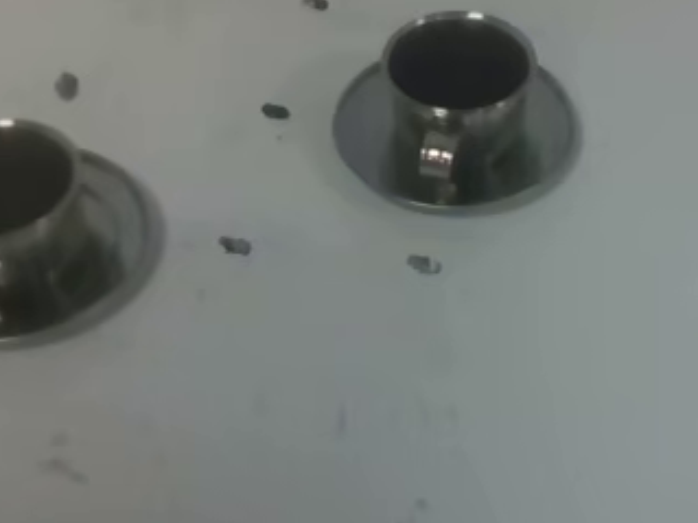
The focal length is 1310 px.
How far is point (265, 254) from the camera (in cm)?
48.4
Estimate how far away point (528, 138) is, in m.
0.51
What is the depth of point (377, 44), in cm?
56.1
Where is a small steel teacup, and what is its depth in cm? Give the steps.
Pixel: (458, 68)
Opposite edges: (432, 14), (497, 156)
Apparent span = sqrt((497 - 432)^2 + (156 - 14)^2) = 156 px
Real span: about 6.2 cm
Distance = focal length * real span / apparent span = 1310 * 6.2 / 156 = 52.1 cm
